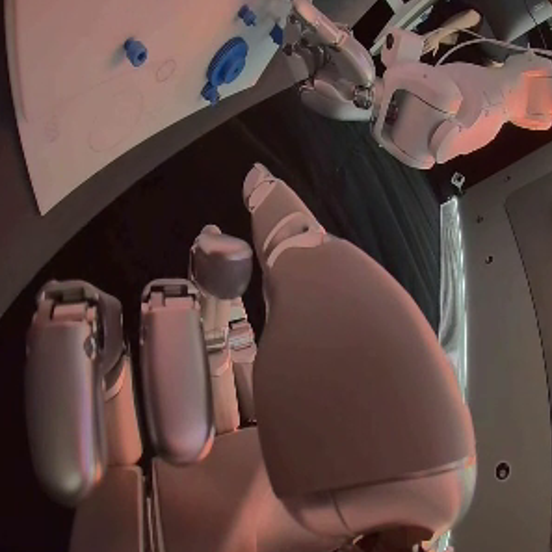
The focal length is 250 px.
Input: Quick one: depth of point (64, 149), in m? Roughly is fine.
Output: 0.15 metres
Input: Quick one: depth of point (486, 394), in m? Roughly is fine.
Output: 1.05 metres
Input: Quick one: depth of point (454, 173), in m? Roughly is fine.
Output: 2.31 metres
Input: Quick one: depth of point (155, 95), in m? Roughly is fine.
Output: 0.21 metres
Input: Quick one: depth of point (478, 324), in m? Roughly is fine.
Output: 1.34 metres
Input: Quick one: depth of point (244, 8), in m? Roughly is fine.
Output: 0.20 metres
